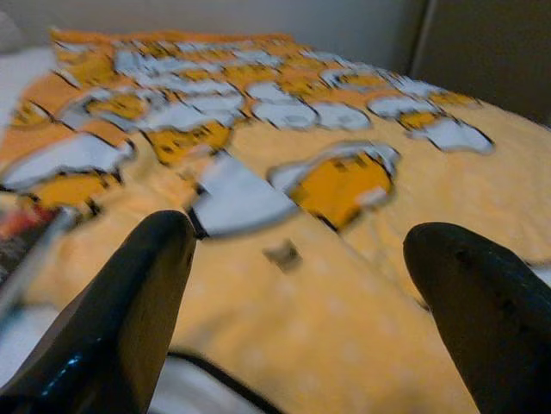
What's the depth to the spot at (x=220, y=198)? Looks like 0.241 m.
Report the depth value at the spot at (x=239, y=276). 0.203 m, roughly.
Distance of the spot at (x=318, y=319) from the lens? Close to 0.196 m.
Calculate the distance from the spot at (x=492, y=316) to the spot at (x=472, y=119). 0.602 m or so.
Please give distance of the spot at (x=239, y=276) from the spot at (x=220, y=198). I'd say 0.061 m.
I'd like the distance from the camera to the spot at (x=208, y=330). It's about 0.183 m away.
Camera distance of the spot at (x=472, y=119)? 0.574 m, roughly.
